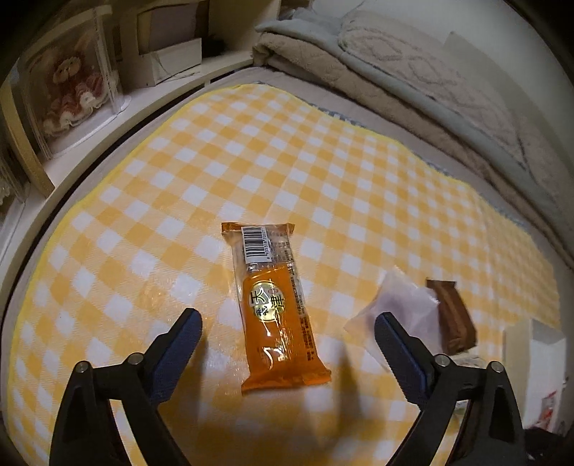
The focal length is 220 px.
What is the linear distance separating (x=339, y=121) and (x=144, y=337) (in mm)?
342

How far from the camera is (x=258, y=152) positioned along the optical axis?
0.21 metres

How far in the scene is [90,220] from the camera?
4.99 inches

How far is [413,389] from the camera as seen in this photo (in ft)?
0.21

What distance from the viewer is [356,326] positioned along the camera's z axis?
15.5cm

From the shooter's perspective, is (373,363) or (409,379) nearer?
(409,379)

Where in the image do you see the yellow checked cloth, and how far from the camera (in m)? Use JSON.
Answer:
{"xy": [251, 143], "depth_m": 0.212}

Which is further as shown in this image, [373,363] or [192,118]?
[192,118]

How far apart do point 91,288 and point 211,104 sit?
228 millimetres

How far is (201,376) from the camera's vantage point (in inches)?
4.76

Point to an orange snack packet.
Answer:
(274, 308)

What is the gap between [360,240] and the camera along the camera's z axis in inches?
7.74

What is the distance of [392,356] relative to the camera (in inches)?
3.41

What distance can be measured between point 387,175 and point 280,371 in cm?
25.0

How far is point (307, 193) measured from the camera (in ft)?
0.68

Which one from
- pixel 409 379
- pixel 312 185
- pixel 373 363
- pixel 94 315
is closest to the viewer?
pixel 409 379

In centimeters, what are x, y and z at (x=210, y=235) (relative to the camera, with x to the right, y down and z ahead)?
(-5.4, -1.1, 16.0)

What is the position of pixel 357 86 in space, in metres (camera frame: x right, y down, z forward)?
(0.157, -0.354, 0.379)

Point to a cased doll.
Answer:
(75,82)

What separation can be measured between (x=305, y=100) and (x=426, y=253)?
32.8 cm
